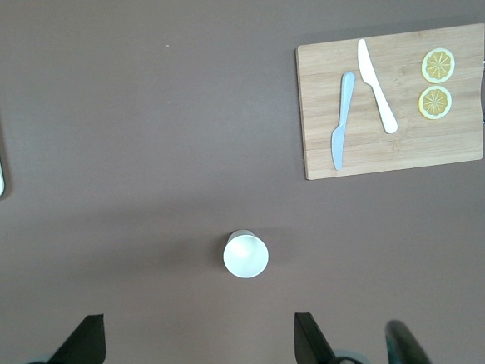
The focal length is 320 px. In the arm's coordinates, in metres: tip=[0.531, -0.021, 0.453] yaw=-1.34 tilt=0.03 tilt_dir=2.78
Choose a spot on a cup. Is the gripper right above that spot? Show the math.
Cup: at (245, 256)
Where the gripper would land: (216, 199)
Gap right in the picture: about 0.050 m
Gap up in the picture: about -0.089 m
Picture right, in the arm's axes = (cos(yaw), sin(yaw)) = (cos(-1.34), sin(-1.34)) = (0.229, -0.973)
Picture up, in the arm's axes = (-sin(yaw), cos(yaw)) = (0.973, 0.229)
Move = gap right * picture right + gap up * picture up = 0.050 * (0.229, -0.973) + (-0.089) * (0.973, 0.229) = (-0.075, -0.069) m
New position = tip + move = (0.531, -0.021) + (-0.075, -0.069) = (0.456, -0.090) m
Distance to move = sqrt((-0.075)^2 + (-0.069)^2) = 0.102 m
Lined up (within 0.02 m)? 0.102 >= 0.02, so no
